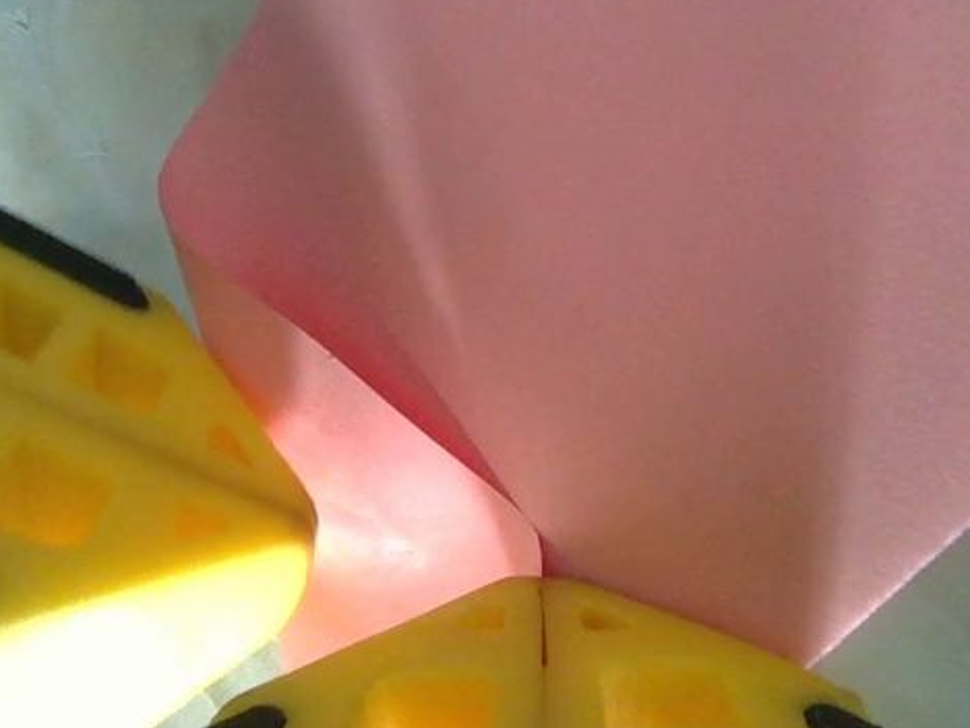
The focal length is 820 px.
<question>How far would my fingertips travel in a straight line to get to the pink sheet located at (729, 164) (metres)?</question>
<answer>Distance is 0.056 m.</answer>
